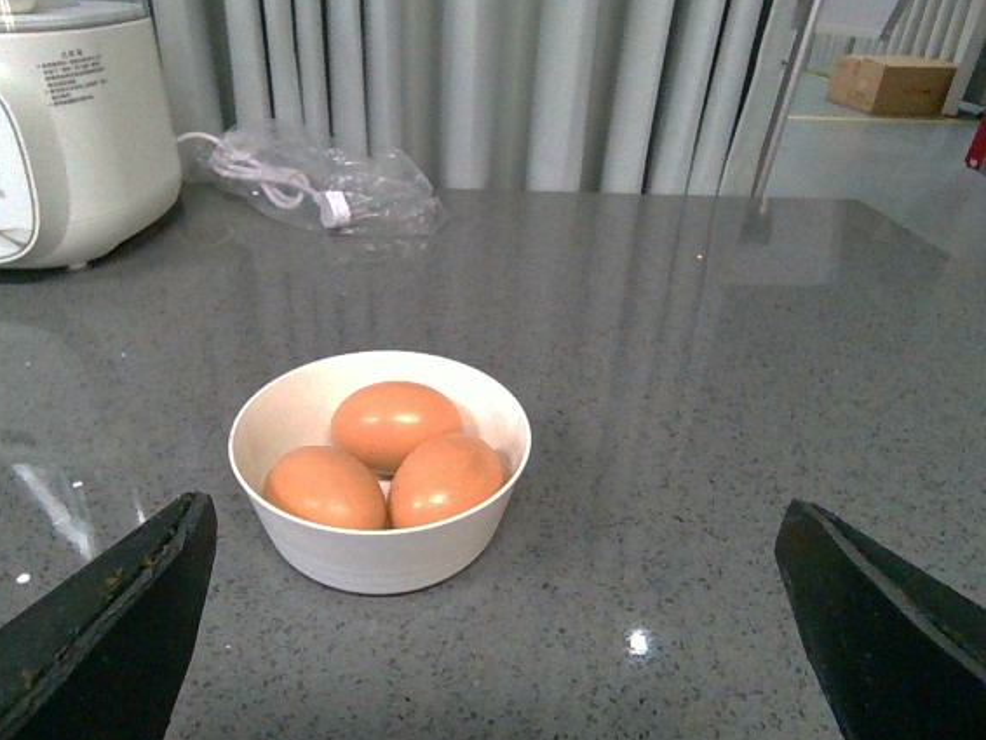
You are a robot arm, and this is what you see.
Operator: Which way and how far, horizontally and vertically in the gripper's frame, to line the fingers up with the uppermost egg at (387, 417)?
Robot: 1.0 inches left, 3.8 inches down.
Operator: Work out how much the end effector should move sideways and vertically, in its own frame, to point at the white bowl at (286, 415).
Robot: 2.8 inches left, 3.9 inches down.
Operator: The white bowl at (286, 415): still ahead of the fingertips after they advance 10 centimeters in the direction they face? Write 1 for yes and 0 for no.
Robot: 1
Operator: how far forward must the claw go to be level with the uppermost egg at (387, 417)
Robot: ~6.6 inches.
